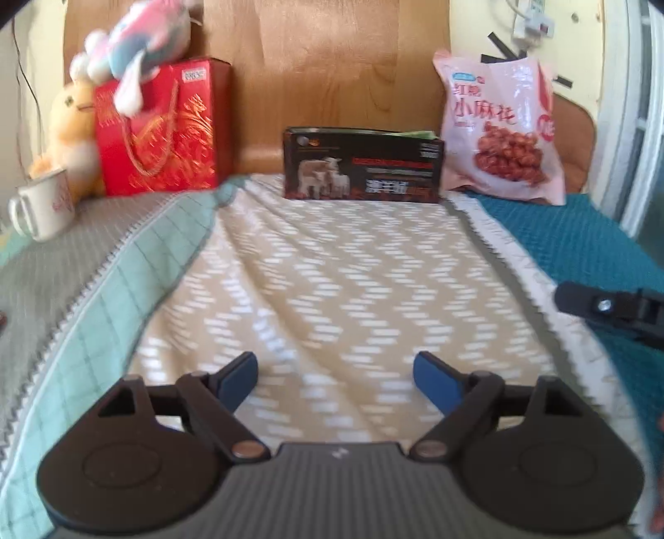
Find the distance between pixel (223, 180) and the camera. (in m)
Approximately 0.433 m.
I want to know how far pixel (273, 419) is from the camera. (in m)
That's 0.130 m.
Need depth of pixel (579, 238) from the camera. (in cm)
The depth is 31.1 cm.
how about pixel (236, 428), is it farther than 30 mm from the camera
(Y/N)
Y
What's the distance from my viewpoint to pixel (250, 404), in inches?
Approximately 5.3 in.
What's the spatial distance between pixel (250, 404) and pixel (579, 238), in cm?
About 41.3 cm.
